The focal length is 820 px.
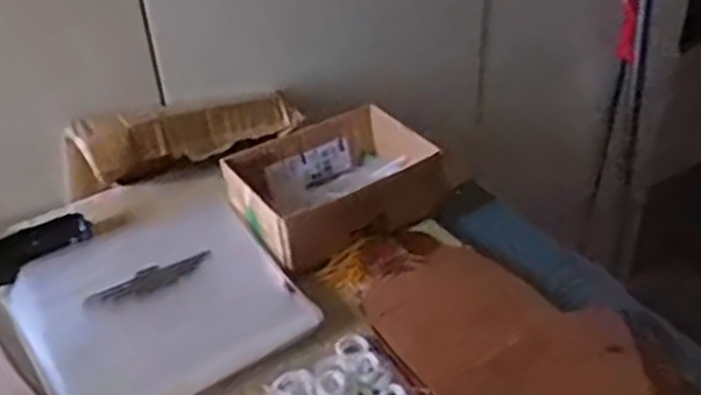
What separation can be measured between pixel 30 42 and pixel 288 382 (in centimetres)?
42.7

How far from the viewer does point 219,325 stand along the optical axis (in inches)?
28.63

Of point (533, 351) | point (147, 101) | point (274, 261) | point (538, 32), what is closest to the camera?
point (533, 351)

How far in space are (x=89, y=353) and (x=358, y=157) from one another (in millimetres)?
366

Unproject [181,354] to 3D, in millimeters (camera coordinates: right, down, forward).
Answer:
(-145, 135, 706)

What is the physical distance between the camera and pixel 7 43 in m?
0.80

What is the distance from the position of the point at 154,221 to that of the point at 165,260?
59mm

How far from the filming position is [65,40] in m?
0.83

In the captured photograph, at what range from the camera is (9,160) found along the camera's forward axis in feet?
2.74

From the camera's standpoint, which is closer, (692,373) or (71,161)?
(692,373)

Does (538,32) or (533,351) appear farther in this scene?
(538,32)

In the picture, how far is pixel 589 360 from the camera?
69.9cm

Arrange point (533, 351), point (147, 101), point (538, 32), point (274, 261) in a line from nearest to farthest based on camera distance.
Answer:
1. point (533, 351)
2. point (274, 261)
3. point (147, 101)
4. point (538, 32)

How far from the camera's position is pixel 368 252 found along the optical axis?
80.2cm

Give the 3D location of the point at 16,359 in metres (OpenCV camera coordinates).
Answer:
(-0.282, 0.137, 0.699)

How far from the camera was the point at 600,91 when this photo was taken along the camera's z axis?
49.20 inches

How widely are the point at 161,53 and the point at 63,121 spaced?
127 millimetres

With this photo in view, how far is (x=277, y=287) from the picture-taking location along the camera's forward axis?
0.75 m

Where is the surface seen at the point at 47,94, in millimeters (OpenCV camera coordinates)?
(-309, -105, 840)

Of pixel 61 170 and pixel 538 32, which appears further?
pixel 538 32

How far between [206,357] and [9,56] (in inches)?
14.22

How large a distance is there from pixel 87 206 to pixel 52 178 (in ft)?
0.16

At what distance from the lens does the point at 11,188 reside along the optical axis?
84.1 cm
